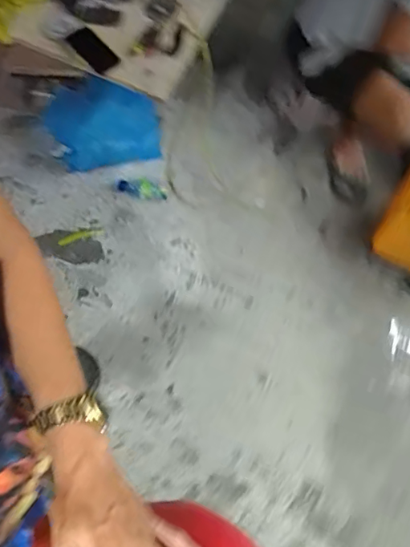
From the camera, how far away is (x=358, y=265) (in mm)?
1674

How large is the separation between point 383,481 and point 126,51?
1353mm

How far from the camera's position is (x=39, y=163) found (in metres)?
1.697

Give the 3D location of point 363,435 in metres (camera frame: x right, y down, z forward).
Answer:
(0.439, 0.453, 1.445)

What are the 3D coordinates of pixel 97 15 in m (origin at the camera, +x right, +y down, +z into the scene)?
(-0.301, -0.716, 1.456)

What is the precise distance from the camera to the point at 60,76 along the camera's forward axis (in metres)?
1.761

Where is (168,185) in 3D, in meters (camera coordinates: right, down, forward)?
(-0.119, -0.282, 1.677)

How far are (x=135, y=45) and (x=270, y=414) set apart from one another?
1.091 metres

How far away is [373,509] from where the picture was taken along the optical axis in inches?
53.22

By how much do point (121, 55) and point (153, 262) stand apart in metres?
0.589

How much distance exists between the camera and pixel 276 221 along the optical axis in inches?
67.16

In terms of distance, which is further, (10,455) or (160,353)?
(160,353)

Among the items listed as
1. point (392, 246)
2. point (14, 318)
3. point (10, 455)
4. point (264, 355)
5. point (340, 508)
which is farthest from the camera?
point (392, 246)

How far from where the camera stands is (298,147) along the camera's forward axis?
1830 mm

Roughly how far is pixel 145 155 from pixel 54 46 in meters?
0.439

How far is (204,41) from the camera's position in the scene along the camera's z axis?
1495mm

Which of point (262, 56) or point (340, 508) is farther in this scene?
point (262, 56)

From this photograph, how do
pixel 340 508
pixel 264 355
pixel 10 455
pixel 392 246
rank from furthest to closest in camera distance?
1. pixel 392 246
2. pixel 264 355
3. pixel 340 508
4. pixel 10 455

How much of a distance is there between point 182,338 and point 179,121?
0.719 m

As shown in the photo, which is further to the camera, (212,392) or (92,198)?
(92,198)

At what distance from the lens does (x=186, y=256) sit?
1622 millimetres

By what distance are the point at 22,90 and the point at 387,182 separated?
129.7 centimetres

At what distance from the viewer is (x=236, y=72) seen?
1.838m
